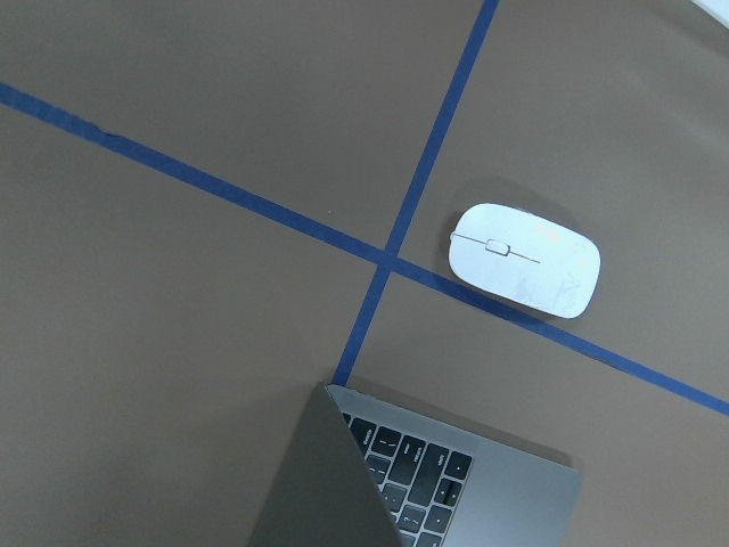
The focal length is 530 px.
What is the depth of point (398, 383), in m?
0.35
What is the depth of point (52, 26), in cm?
28.3
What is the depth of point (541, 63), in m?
0.37
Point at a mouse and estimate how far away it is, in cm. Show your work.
Position in the image: (513, 253)
Edges: (509, 298), (539, 217)
Apparent span = √((539 − 509)² + (298 − 217)²) = 86 px
Real span ≈ 5.8 cm
Distance from the camera = focal length × real span / apparent span = 530 × 5.8 / 86 = 35.7 cm
